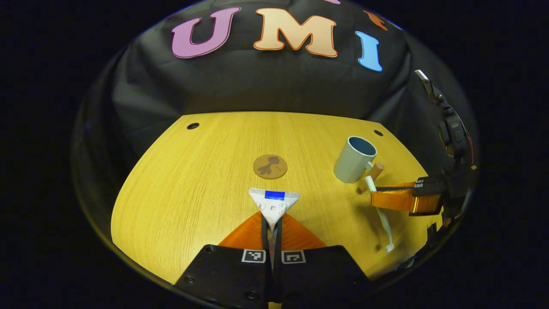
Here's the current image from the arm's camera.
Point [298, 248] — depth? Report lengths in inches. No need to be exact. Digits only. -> 3
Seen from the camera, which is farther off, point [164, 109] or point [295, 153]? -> point [164, 109]
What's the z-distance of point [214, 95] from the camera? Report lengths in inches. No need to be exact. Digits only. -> 19
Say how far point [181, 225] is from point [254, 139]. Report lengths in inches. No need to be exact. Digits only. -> 13
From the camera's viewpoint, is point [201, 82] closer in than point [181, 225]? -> Nope.
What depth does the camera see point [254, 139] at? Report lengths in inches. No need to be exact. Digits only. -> 17
